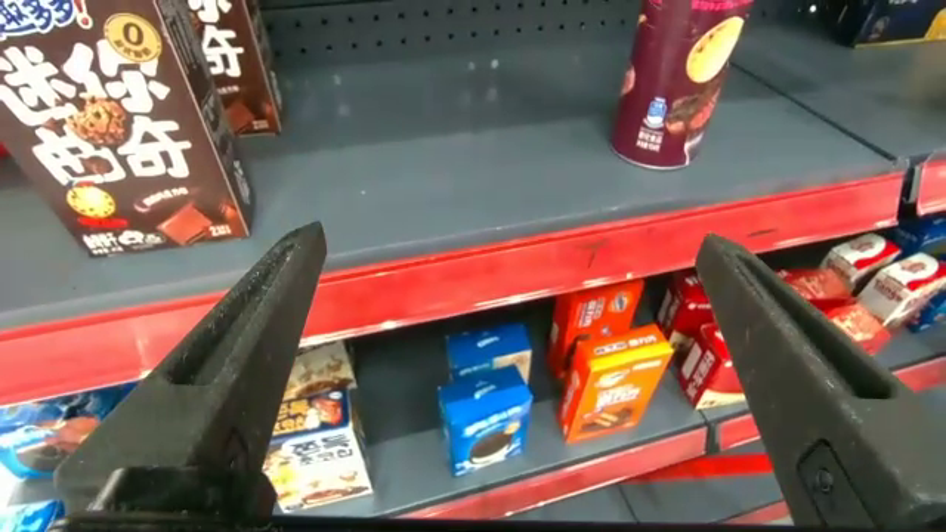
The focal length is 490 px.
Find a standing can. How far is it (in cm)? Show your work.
Location: (673, 89)
Edges: (629, 68), (720, 88)
Size in the image = √((720 − 629)² + (88 − 68)²) = 93 px
True size ≈ 6.1 cm
Depth = focal length × true size ÷ size in the image = 490 × 6.1 ÷ 93 = 32.1 cm
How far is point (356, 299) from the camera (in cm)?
28.2
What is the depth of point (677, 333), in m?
0.700
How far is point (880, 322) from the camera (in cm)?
68.6
